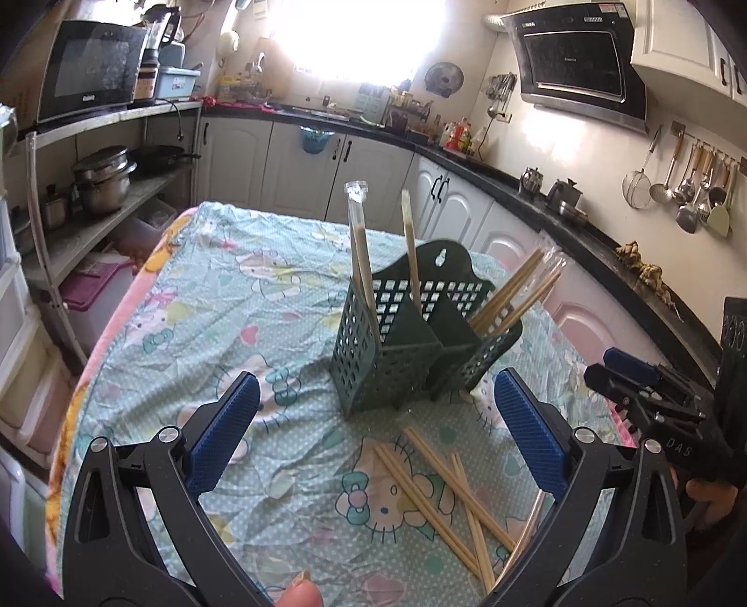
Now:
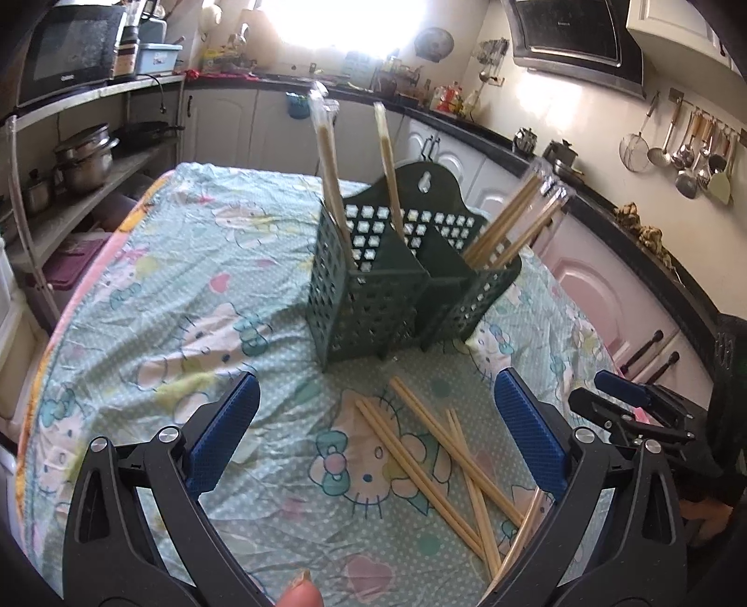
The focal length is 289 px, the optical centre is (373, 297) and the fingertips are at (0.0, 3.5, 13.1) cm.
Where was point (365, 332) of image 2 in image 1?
[384, 389]
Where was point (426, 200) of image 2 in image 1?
[441, 272]
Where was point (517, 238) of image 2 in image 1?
[520, 305]
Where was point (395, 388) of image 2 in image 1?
[408, 435]
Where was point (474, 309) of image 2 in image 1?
[479, 365]
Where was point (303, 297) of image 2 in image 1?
[327, 352]
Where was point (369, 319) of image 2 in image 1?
[389, 379]
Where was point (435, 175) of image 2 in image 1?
[449, 250]
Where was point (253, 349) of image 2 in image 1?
[285, 400]
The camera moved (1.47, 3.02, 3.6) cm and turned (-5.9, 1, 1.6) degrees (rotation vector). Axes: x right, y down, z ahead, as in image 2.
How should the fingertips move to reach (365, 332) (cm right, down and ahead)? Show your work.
Same point in image 1: (384, 389)
Lens distortion: too large to triangulate
Estimated depth ≈ 22.6 cm
Right of the camera = (x − centre x) × depth ÷ focal length = (365 − 373) × 22.6 ÷ 289 = -0.6 cm
Down from the camera = (y − centre y) × depth ÷ focal length = (332 − 297) × 22.6 ÷ 289 = 2.7 cm
From the fingertips = (right, down, depth) − fingertips = (-0.6, 2.7, 22.6) − (0.0, 3.5, 13.1) = (-0.6, -0.8, 9.5) cm
Is that point where the fingertips would close? no
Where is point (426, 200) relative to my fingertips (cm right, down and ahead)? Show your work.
Same point in image 1: (441, 272)
Lens distortion: too large to triangulate
Estimated depth ≈ 24.0 cm
Right of the camera ≈ 4.7 cm
Down from the camera ≈ -8.5 cm
From the fingertips = (right, down, depth) − fingertips = (4.7, -8.5, 24.0) − (0.0, 3.5, 13.1) = (4.7, -12.0, 10.9) cm
Is that point where the fingertips would close? no
